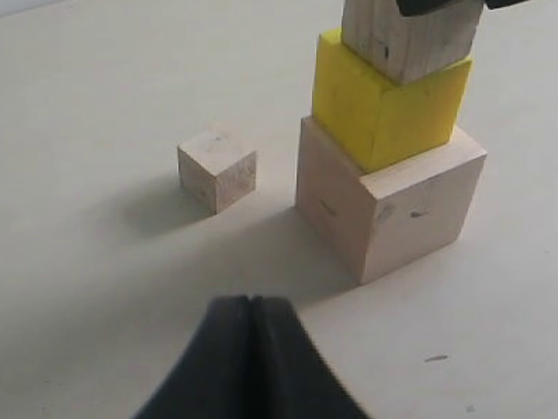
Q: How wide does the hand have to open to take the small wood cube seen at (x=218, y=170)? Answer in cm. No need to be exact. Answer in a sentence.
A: The width of the small wood cube seen at (x=218, y=170) is 6 cm.
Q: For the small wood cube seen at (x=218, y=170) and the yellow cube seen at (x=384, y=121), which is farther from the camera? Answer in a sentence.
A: In this photo, of the small wood cube seen at (x=218, y=170) and the yellow cube seen at (x=384, y=121), the more distant one is the small wood cube.
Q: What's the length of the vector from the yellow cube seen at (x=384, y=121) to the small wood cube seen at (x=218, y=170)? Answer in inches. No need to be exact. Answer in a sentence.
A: The real-world distance between the yellow cube seen at (x=384, y=121) and the small wood cube seen at (x=218, y=170) is approximately 5 in.
